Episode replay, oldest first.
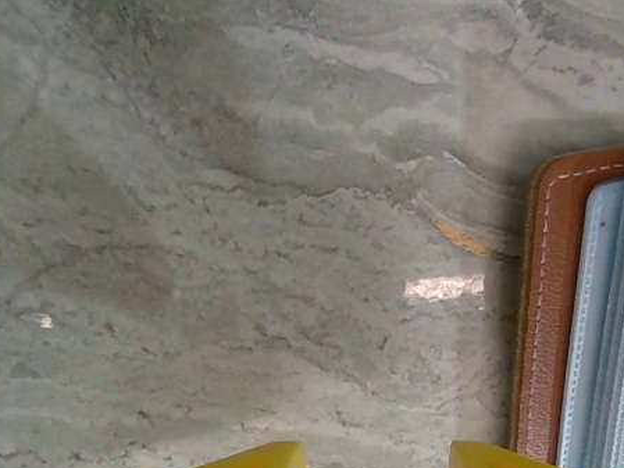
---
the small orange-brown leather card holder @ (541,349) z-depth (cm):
10
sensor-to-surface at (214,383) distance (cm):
10
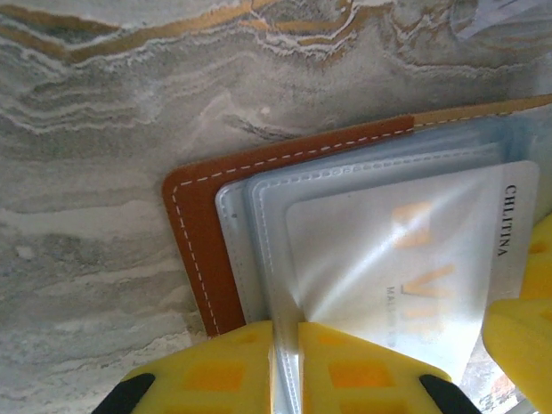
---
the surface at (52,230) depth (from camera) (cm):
7
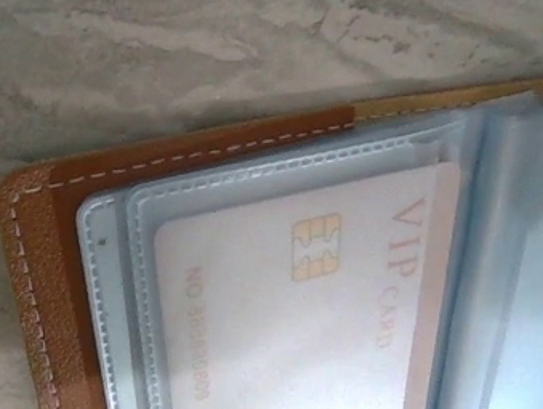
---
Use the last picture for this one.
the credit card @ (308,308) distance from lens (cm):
11
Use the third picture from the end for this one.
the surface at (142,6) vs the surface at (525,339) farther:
surface at (525,339)
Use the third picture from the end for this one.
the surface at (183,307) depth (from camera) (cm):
9
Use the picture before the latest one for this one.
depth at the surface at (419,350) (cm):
10
